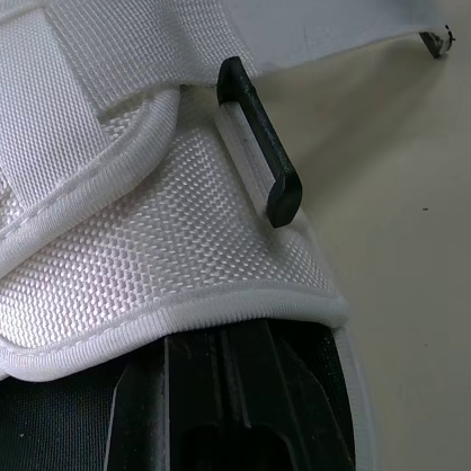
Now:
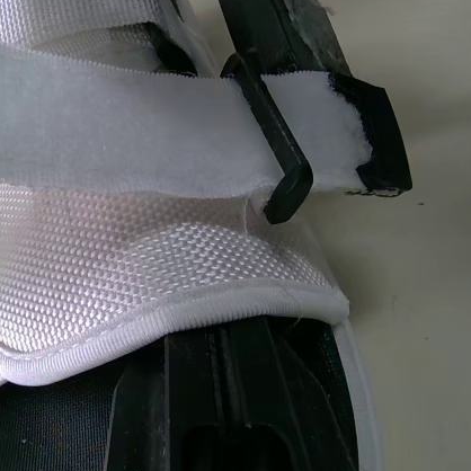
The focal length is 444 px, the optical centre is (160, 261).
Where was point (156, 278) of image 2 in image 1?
[159, 278]
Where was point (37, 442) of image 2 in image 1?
[38, 437]
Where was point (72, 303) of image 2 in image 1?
[76, 300]
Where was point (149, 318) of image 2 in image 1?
[152, 317]
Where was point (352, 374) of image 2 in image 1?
[356, 380]
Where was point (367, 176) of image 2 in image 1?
moved
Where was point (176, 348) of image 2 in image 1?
on the gripper
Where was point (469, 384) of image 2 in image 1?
out of view
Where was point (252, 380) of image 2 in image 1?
on the gripper
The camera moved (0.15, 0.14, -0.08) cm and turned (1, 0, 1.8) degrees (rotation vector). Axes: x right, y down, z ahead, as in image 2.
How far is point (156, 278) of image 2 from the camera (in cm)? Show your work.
Same point in image 1: (159, 278)
Lens distortion: small
With the camera's turn undone = (159, 278) rotated by (-1, 0, -1.8) degrees = (160, 286)
Shift in y = 286 - 278 = 8 px, too small to triangulate
Depth by eye ≈ 7.2 cm
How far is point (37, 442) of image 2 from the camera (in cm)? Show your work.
Same point in image 1: (38, 437)
Lens distortion: small
With the camera's turn undone = (38, 437) rotated by (-1, 0, -1.8) degrees = (43, 450)
Shift in y = 450 - 442 = 8 px, too small to triangulate
Depth by eye ≈ 10.3 cm
